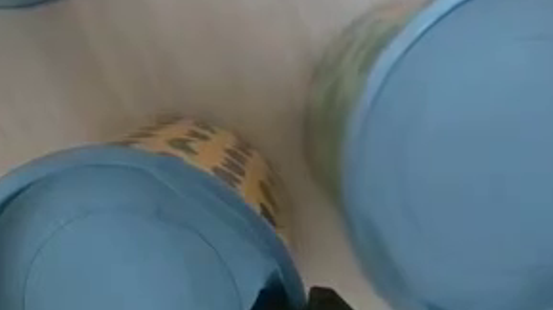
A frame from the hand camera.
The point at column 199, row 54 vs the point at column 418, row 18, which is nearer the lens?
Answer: the point at column 418, row 18
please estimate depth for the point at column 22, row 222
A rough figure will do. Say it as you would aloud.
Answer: eleven centimetres
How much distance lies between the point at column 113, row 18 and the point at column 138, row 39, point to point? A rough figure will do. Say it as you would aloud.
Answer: one centimetre
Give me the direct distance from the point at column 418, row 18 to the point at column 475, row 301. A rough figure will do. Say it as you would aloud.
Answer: five centimetres
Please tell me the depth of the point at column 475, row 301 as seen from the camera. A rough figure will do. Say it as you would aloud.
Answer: twelve centimetres
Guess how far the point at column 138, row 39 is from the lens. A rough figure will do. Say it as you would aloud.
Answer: twenty centimetres
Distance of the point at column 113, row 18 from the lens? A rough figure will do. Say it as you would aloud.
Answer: nineteen centimetres
